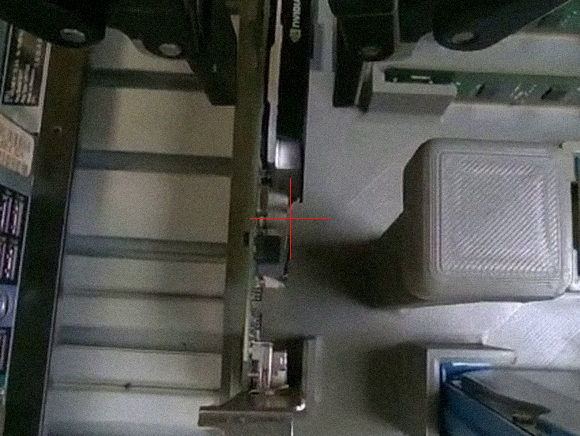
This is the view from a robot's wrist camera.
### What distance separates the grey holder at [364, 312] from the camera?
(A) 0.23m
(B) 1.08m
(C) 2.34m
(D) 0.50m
A

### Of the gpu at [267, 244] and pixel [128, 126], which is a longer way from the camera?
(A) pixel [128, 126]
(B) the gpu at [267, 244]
A

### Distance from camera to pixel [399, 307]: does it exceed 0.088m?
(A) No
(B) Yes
B

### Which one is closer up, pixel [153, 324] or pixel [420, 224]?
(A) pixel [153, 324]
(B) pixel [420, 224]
B

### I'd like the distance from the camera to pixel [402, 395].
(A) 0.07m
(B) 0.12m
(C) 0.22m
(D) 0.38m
C

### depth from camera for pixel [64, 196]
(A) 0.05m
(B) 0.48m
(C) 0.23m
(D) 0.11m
C

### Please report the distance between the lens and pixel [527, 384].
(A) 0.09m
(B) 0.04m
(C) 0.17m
C

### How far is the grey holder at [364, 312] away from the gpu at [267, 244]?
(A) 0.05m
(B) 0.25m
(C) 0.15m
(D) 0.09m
D

